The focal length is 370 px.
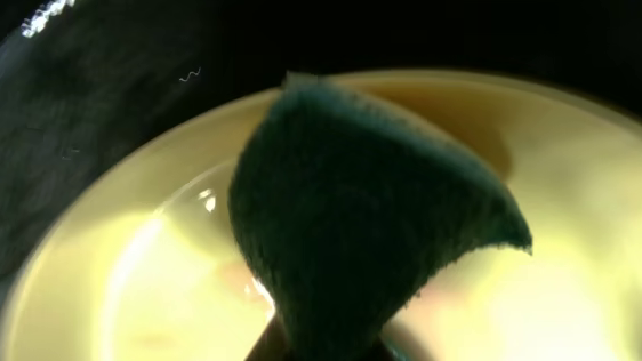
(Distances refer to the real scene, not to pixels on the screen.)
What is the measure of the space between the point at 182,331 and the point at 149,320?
0.01 m

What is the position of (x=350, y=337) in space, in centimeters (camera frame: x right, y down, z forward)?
(0.6, 3.2, 7.4)

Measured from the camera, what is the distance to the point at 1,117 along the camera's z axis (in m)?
0.09

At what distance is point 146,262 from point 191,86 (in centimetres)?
5.2

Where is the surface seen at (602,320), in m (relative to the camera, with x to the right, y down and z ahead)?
(0.085, 0.042, 0.110)

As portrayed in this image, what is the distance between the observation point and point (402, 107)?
0.290 ft

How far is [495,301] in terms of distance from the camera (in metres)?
0.11

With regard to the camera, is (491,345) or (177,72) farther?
(491,345)

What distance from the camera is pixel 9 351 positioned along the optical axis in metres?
0.11

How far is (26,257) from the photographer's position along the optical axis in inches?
3.99

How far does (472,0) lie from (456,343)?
3.71 inches

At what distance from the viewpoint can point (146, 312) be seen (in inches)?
4.32

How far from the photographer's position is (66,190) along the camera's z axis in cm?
9.6

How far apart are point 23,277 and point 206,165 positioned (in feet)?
0.21

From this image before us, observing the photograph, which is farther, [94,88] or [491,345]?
[491,345]

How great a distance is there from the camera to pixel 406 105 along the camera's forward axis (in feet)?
0.29

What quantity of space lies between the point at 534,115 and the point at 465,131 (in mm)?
16

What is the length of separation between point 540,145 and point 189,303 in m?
0.10

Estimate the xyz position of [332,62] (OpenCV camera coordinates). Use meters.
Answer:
(0.003, -0.027, 0.086)

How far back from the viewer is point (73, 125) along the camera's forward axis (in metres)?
0.09

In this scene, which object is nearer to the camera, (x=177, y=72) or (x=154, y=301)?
(x=177, y=72)
